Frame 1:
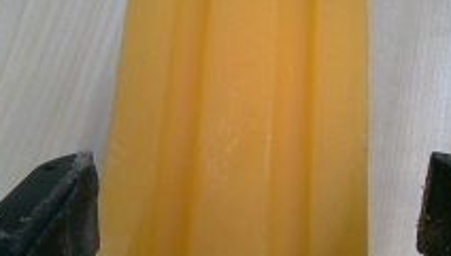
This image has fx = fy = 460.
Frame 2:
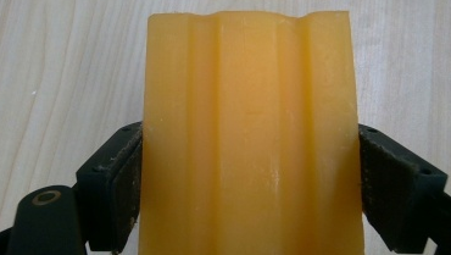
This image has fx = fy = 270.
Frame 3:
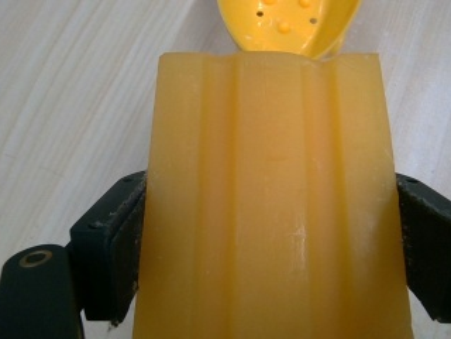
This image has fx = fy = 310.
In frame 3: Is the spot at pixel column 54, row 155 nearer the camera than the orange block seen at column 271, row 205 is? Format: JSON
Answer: {"answer": false}
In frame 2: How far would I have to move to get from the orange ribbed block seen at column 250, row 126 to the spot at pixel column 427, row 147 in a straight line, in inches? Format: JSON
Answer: {"answer_in": 6.0}
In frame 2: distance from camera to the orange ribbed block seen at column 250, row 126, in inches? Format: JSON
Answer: {"answer_in": 3.0}
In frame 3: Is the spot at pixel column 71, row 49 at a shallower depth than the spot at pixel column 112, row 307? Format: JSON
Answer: {"answer": false}
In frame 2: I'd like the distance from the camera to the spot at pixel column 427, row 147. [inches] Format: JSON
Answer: {"answer_in": 6.7}
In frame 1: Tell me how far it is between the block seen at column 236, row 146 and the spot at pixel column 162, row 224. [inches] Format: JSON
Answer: {"answer_in": 1.1}
